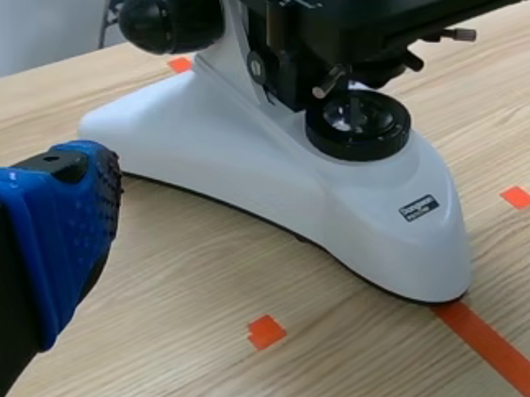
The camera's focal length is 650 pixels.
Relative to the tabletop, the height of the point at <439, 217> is five centimetres.
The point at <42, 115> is zero centimetres above the tabletop.
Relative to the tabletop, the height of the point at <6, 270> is twenty-three centimetres.
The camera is thirty centimetres above the tabletop.
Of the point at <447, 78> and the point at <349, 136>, the point at <349, 136> is higher.
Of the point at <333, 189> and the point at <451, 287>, the point at <333, 189> is higher.
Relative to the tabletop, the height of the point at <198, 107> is six centimetres.
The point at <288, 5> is eighteen centimetres above the tabletop.
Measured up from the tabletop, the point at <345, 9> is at nineteen centimetres.
